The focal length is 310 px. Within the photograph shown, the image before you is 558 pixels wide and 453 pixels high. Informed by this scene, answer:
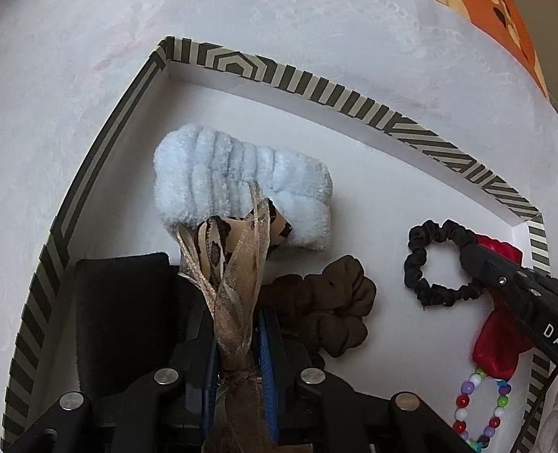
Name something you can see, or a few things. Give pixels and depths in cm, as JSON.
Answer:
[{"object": "brown scrunchie", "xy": [321, 303], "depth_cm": 13.3}, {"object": "ribbon", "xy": [236, 282], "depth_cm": 10.1}, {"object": "blue towel", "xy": [241, 182], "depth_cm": 12.2}]

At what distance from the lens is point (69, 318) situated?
11.1 cm

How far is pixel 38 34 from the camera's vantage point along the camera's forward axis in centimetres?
14.6

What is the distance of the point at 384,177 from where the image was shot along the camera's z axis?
197 millimetres

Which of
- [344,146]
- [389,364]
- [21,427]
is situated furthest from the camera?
[344,146]

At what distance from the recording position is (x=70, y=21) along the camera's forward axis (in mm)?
152

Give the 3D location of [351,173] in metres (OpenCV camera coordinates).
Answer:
(0.046, -0.033, 0.188)

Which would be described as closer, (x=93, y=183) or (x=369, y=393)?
(x=93, y=183)

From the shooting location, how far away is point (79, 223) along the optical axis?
0.372 ft

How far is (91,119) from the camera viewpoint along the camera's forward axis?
5.95 inches

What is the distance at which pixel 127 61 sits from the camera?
16.7 centimetres

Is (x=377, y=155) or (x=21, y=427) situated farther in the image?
(x=377, y=155)

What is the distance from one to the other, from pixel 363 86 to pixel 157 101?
139 mm

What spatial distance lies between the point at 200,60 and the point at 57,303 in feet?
0.495

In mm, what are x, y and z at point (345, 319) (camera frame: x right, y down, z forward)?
(31, 43, 137)

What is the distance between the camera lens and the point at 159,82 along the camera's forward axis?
0.514ft

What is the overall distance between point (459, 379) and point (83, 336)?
8.63 inches

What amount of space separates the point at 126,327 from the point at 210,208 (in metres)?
0.054
